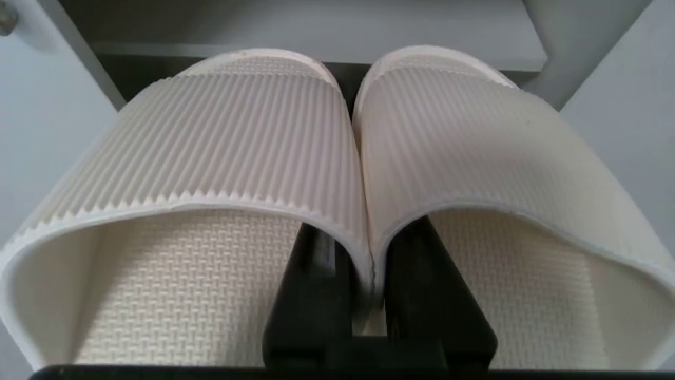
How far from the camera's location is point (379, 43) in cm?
32.2

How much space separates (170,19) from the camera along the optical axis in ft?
1.05

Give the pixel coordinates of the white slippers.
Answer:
[220,148]

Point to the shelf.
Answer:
[315,25]

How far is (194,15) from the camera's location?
322 mm
